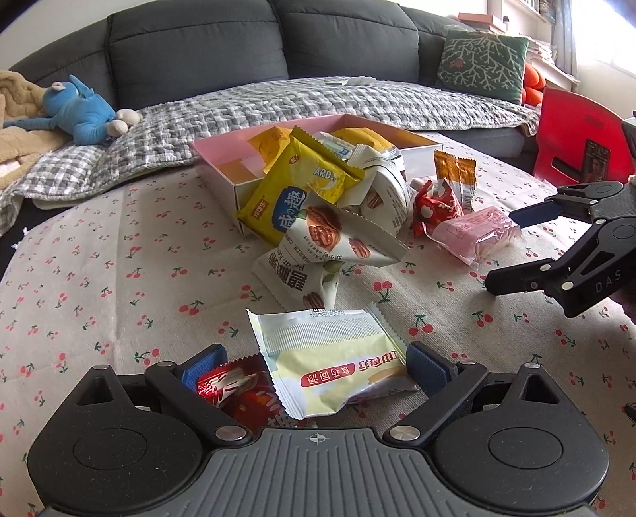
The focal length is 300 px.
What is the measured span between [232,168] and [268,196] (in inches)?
6.79

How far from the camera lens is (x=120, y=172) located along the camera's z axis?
340mm

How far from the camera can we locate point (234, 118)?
0.413 m

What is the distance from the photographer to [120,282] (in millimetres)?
207

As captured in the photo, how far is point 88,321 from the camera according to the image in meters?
0.173

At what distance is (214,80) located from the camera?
2.324 feet

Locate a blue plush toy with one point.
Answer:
[79, 107]

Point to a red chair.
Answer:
[576, 131]

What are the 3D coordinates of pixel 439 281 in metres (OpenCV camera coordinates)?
(0.083, 0.005, 0.193)

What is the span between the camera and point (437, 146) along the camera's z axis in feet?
0.992

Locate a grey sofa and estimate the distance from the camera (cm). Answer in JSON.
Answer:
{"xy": [198, 48], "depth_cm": 64.7}

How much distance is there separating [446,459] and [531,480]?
0.019 meters

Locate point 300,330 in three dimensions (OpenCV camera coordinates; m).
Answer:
(-0.009, 0.026, 0.140)

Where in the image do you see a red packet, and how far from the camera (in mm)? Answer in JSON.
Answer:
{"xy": [234, 393], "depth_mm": 105}

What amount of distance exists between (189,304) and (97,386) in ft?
0.405

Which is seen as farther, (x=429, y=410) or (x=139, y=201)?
(x=139, y=201)

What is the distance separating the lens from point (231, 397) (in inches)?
4.11

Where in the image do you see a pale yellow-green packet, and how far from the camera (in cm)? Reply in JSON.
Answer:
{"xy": [338, 357], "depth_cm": 13.4}

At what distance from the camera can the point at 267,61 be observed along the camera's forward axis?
2.517 ft

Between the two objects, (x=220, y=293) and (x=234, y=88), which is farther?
(x=234, y=88)

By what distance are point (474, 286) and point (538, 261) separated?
52mm
